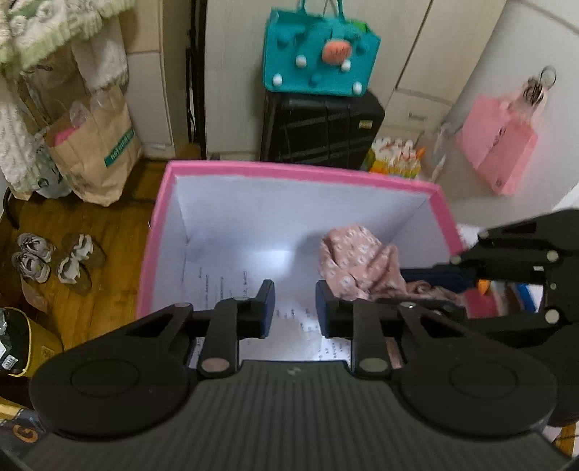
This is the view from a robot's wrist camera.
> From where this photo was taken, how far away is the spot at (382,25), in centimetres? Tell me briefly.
The spot at (382,25) is at a depth of 67 cm.
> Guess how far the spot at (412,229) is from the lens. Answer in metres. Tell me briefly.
The depth of the spot at (412,229) is 0.22 m.
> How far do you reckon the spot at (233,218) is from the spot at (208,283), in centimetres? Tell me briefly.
Measured point to point, the spot at (233,218) and the spot at (208,283) are 6 cm apart.
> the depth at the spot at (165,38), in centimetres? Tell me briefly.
Looking through the camera, the spot at (165,38) is about 70 cm away.
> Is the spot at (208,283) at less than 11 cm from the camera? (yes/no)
No.
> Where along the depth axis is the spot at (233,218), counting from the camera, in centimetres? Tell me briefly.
The spot at (233,218) sits 21 cm from the camera.
